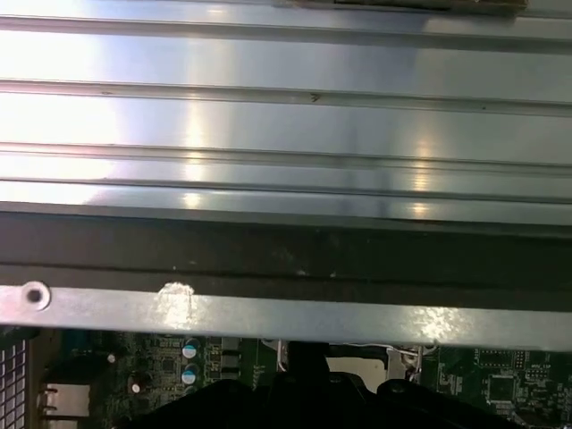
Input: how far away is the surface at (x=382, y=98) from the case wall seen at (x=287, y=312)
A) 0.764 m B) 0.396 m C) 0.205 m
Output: C
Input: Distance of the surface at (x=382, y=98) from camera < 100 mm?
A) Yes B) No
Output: B
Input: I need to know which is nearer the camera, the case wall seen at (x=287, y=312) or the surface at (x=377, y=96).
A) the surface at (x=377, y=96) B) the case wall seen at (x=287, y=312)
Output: B
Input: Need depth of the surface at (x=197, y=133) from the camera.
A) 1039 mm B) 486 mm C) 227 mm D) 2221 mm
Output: C
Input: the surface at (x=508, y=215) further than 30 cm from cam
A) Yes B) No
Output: B
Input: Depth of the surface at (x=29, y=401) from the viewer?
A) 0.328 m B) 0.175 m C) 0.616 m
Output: B
